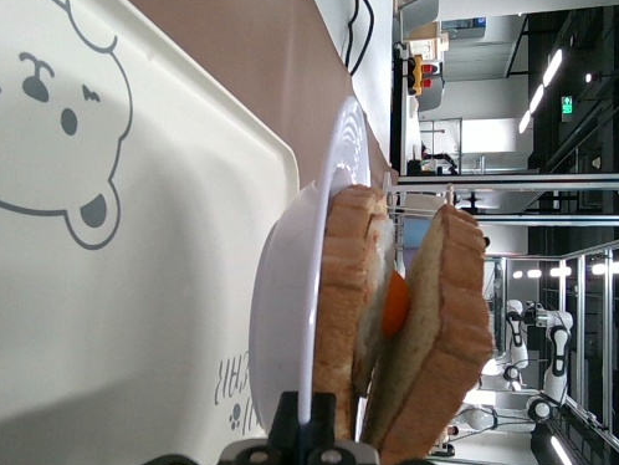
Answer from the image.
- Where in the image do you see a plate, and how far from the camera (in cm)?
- x=277, y=325, 16 cm
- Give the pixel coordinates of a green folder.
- I can't find the green folder in this picture.
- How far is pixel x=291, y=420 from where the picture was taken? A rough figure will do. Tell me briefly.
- Pixel x=291, y=420 appears at a camera distance of 14 cm.
